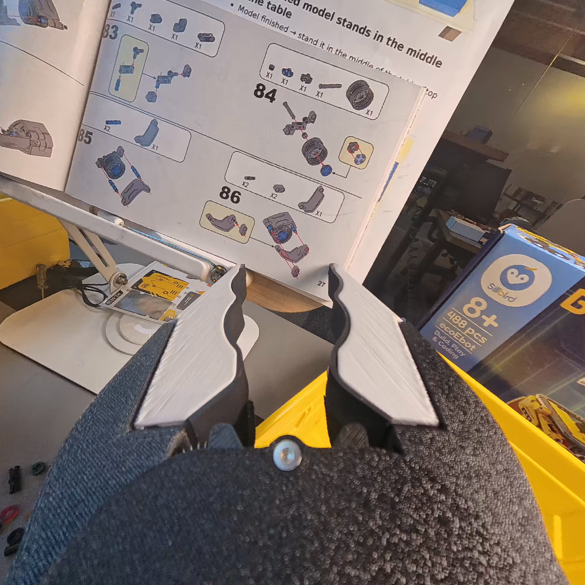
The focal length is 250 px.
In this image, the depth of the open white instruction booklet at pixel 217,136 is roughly 5.9 inches.
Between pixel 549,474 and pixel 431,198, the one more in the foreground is pixel 549,474.
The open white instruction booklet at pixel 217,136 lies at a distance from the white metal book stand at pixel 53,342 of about 10.1 inches.
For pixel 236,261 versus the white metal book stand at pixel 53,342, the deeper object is the white metal book stand at pixel 53,342.
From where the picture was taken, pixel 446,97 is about 5.6 inches away.
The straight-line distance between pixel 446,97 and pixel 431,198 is 77.5 inches.
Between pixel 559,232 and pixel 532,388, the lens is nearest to pixel 532,388.
